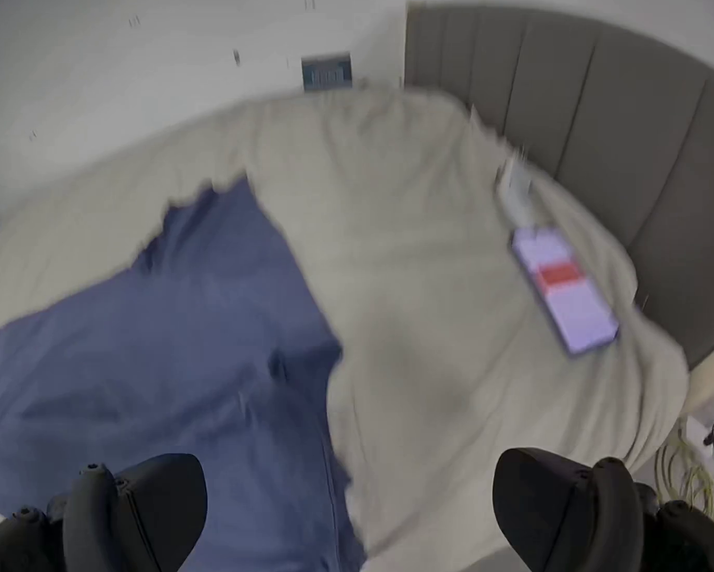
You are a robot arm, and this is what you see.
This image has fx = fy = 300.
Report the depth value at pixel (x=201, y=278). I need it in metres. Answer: 0.316 m.
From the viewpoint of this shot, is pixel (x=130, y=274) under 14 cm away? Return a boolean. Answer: False
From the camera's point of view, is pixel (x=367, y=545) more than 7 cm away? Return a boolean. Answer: True
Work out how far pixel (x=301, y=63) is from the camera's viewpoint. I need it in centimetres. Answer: 87.4 cm.
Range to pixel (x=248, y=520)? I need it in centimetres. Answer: 16.5 cm.
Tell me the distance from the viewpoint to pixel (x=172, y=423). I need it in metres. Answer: 0.210 m.
